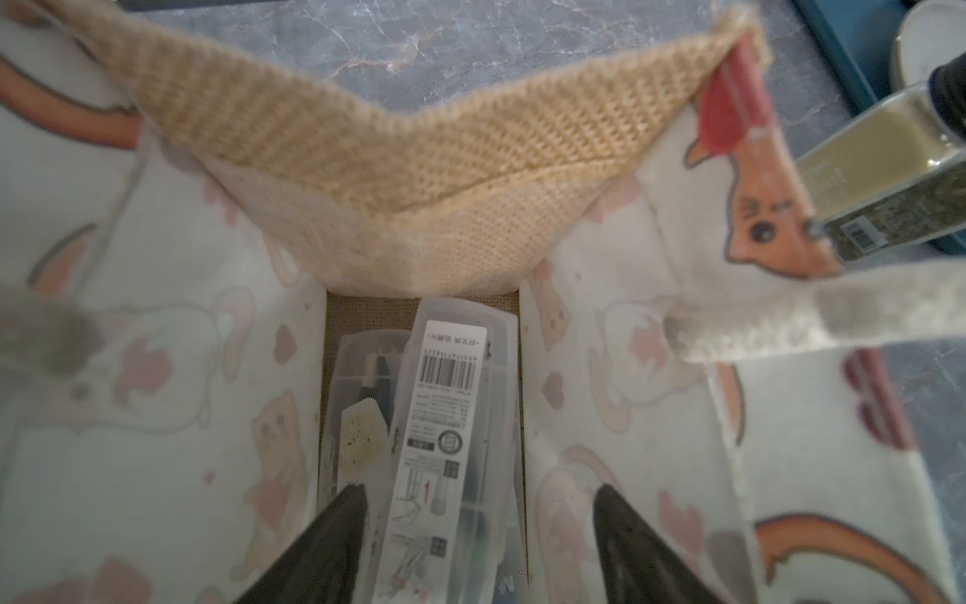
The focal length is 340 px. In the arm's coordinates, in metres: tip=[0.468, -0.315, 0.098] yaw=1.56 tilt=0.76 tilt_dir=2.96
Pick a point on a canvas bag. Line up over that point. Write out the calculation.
Canvas bag: at (157, 418)
Going straight down, the gripper lands at: (472, 483)
Error right in the picture ≈ -0.079 m
Error up in the picture ≈ 0.021 m
Picture right, in the arm's axes = (cos(yaw), sin(yaw)) = (cos(1.56), sin(1.56)) = (0.011, 1.000)
Picture up, in the arm's axes = (-sin(yaw), cos(yaw)) = (-1.000, 0.011)
Move = error right · picture right + error up · picture up = -0.079 · (0.011, 1.000) + 0.021 · (-1.000, 0.011) = (-0.022, -0.079) m
Goal = tip + move = (0.468, -0.315) + (-0.022, -0.079) = (0.446, -0.394) m
Length of the move = √((-0.022)² + (-0.079)²) = 0.082 m
Already lined up (within 0.02 m)? 0.082 ≥ 0.02, so no
